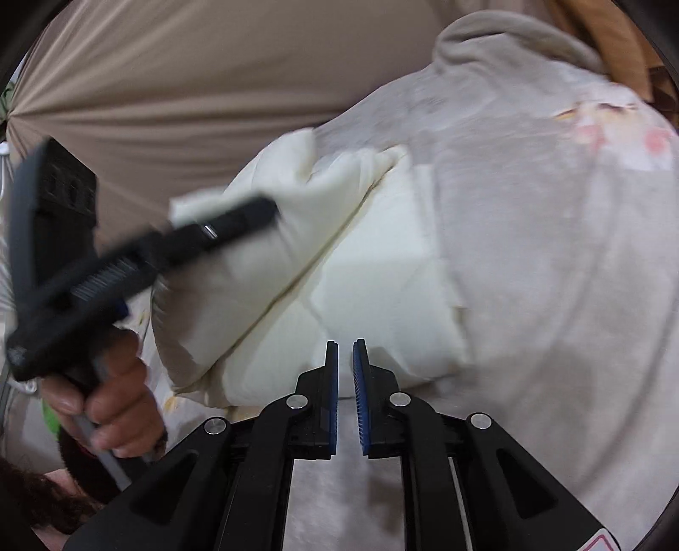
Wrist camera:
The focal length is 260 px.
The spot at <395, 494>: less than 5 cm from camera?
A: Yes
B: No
B
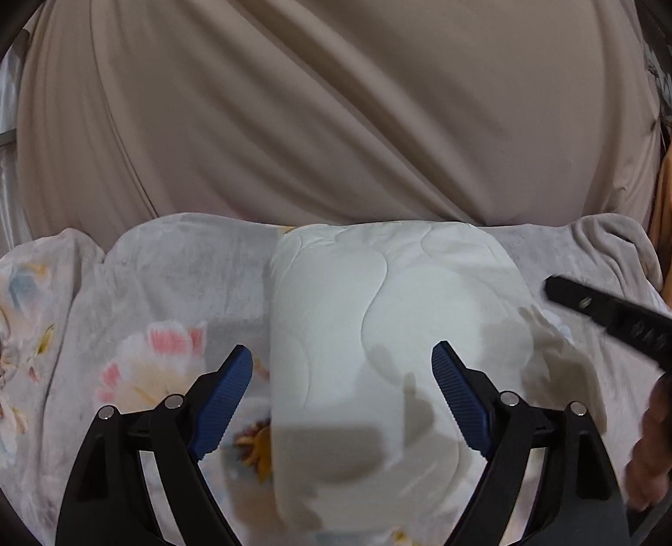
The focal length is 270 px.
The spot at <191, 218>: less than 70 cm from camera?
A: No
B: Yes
B
